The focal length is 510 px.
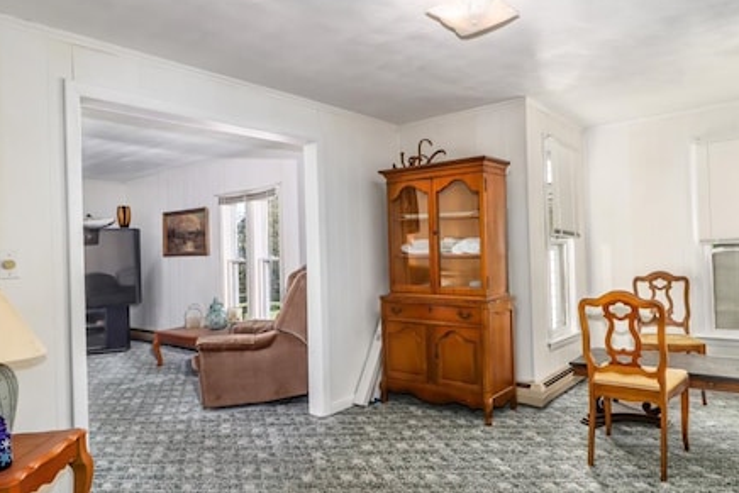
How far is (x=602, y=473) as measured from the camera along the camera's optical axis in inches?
105

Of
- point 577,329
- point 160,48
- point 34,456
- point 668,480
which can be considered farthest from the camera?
point 577,329

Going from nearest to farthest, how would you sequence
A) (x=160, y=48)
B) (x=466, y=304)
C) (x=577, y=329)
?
(x=160, y=48) < (x=466, y=304) < (x=577, y=329)

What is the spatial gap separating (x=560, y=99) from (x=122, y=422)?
424cm

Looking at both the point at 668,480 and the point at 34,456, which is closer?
the point at 34,456

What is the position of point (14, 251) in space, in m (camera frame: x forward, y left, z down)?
(2.64, 1.65, 0.03)

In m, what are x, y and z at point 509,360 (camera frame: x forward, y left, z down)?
(3.92, -1.11, 0.90)

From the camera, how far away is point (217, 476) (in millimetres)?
3016

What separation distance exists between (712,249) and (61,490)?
4.90 m

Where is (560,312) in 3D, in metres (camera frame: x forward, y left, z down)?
(4.52, -1.76, 0.61)

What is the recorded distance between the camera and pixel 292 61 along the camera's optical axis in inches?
126

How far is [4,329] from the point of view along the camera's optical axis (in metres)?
2.11

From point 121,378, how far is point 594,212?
5158mm

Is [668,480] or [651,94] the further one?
[651,94]

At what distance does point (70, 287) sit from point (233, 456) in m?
1.39

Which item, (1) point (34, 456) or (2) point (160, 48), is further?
(2) point (160, 48)

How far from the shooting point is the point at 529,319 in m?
3.96

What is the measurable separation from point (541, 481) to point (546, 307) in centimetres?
177

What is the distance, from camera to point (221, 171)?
23.0 ft

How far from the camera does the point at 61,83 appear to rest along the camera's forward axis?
282cm

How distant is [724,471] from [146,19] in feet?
12.5

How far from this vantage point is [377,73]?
11.2 feet

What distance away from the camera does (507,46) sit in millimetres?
2948
